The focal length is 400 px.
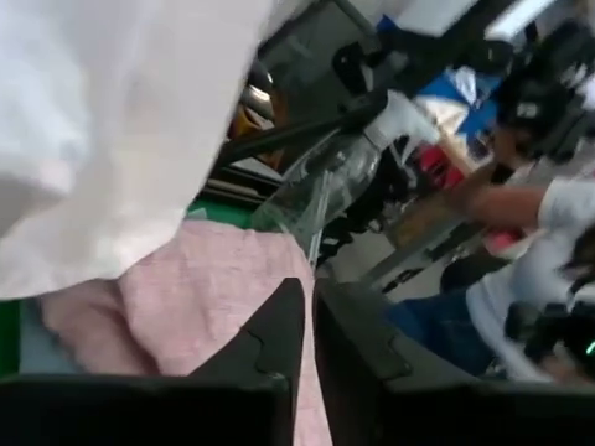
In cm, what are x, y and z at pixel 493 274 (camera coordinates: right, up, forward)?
(41.6, -11.0, 89.3)

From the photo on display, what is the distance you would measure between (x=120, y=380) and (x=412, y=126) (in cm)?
49.9

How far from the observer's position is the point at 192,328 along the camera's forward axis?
238mm

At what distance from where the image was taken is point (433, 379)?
0.058 m

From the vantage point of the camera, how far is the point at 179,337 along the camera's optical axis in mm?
228

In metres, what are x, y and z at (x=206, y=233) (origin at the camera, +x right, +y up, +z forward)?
(-0.067, -0.008, 0.290)

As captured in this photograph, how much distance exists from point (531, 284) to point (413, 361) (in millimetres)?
848

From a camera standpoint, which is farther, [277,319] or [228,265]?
[228,265]

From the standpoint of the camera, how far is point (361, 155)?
51.0 cm

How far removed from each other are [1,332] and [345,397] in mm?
264

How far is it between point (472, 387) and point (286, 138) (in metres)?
0.448

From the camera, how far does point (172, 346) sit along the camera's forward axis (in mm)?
222

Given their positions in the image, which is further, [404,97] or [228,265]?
[404,97]

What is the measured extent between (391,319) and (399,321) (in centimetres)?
1.9

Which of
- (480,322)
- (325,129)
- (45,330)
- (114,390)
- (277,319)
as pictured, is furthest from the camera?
(480,322)

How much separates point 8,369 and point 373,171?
432 mm

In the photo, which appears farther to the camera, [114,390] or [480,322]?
[480,322]

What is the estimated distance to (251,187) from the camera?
0.602 m

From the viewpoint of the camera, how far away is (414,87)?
0.518 m

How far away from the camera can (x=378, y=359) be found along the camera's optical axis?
0.064 metres

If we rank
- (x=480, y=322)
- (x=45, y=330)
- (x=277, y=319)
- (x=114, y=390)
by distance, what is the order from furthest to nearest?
(x=480, y=322), (x=45, y=330), (x=277, y=319), (x=114, y=390)

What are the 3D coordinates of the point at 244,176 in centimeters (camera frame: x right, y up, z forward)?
(-7.9, 6.8, 58.5)

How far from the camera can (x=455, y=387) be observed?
41 mm
